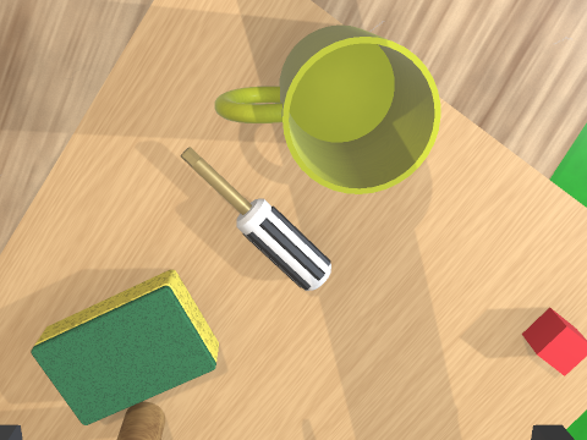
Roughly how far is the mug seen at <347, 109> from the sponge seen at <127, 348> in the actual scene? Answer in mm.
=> 218
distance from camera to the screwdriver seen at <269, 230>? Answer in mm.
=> 411
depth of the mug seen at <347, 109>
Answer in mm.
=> 410
